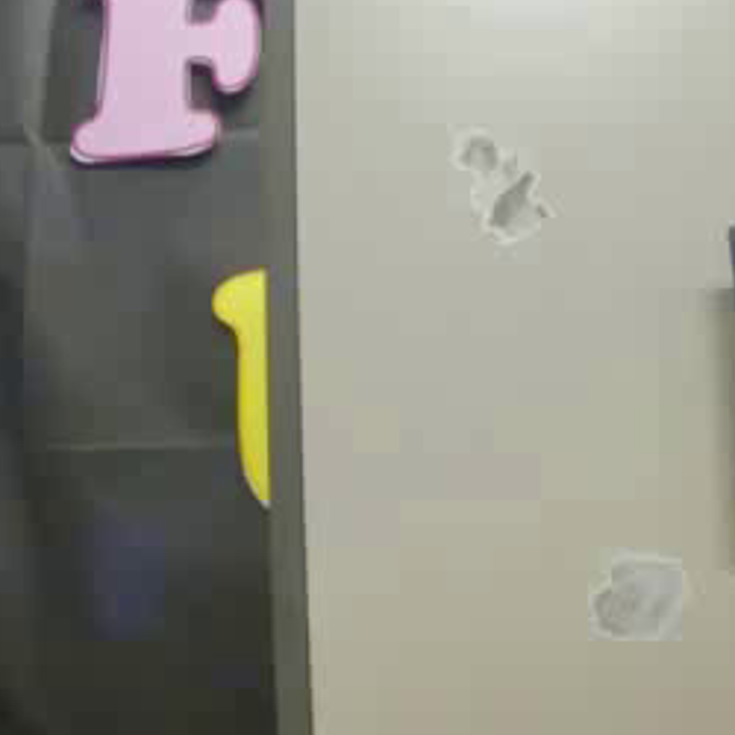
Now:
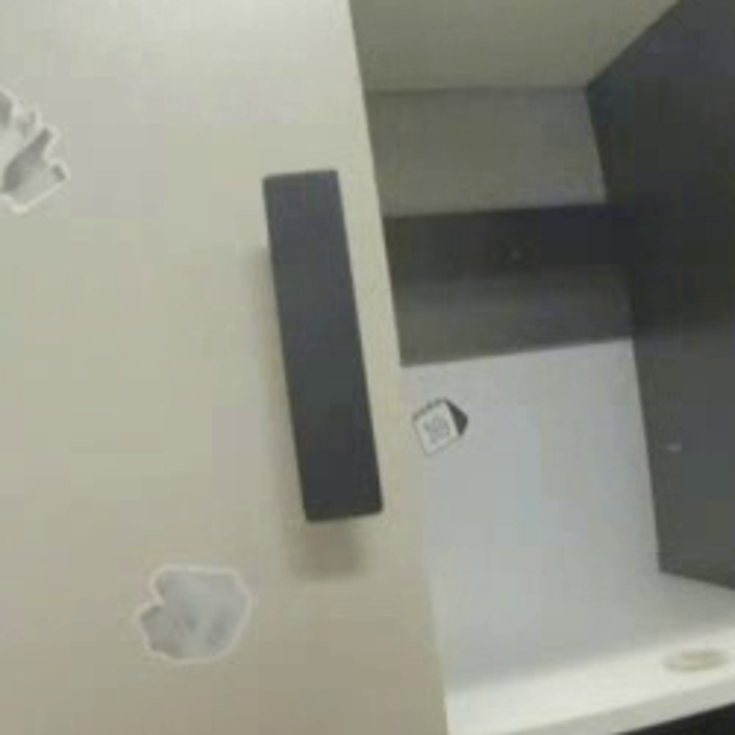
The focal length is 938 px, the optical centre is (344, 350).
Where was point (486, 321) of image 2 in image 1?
out of view
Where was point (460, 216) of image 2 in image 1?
out of view
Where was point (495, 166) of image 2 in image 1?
out of view
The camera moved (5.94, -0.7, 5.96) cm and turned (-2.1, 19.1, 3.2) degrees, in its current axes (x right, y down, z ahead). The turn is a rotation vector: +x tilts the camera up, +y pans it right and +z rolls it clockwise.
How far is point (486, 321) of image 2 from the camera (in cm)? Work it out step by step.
Same point in image 1: out of view, so can't triangulate
Estimated depth ≈ 69.1 cm
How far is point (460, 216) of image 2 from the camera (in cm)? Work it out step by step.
Same point in image 1: out of view, so can't triangulate
Estimated depth ≈ 69.3 cm
